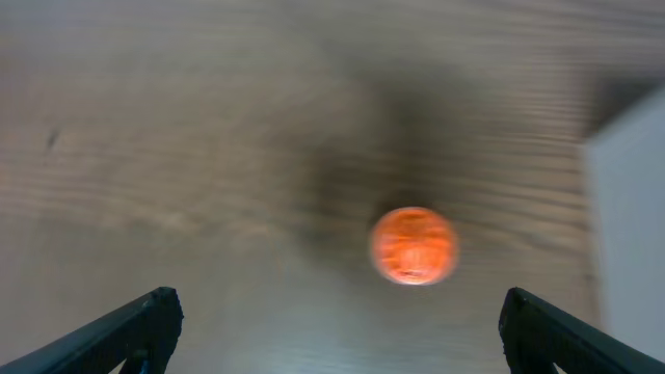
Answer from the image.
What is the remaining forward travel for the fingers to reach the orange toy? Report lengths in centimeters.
about 11.4 cm
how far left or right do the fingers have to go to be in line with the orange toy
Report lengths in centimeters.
5.3 cm right
